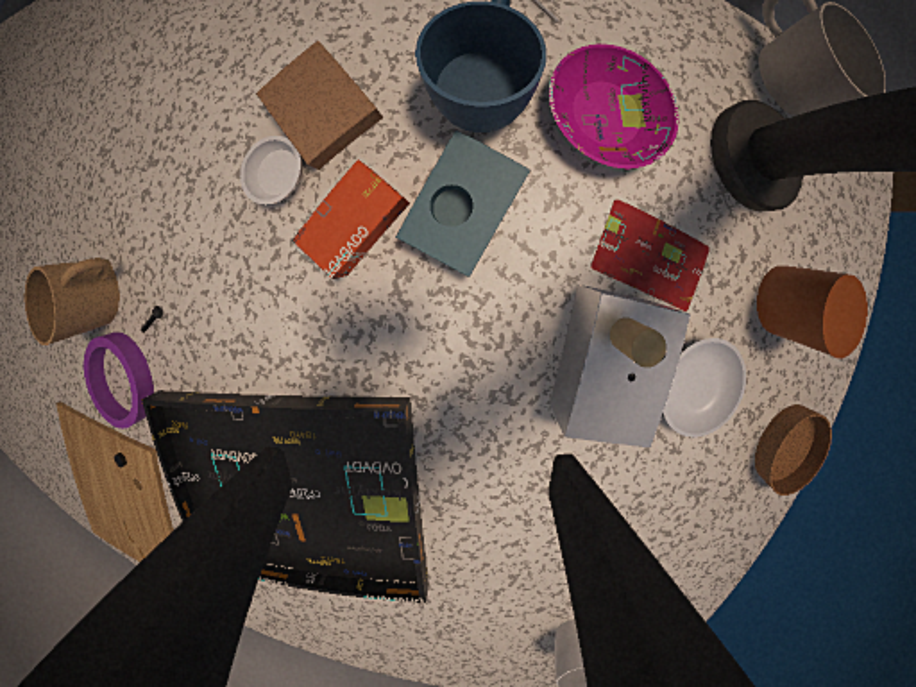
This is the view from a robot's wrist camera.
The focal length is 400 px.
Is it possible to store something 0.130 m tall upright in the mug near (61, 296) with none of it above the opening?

Nope

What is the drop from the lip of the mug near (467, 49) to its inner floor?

About 0.058 m

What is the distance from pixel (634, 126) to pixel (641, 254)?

About 0.094 m

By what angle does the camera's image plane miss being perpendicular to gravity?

About 14 deg

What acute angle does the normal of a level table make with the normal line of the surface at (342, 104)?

About 0 deg

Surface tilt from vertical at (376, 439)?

About 90 deg

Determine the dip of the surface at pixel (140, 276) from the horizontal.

About 0 deg

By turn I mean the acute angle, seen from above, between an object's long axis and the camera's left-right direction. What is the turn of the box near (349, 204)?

About 47 deg

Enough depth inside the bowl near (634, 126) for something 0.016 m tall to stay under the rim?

Yep

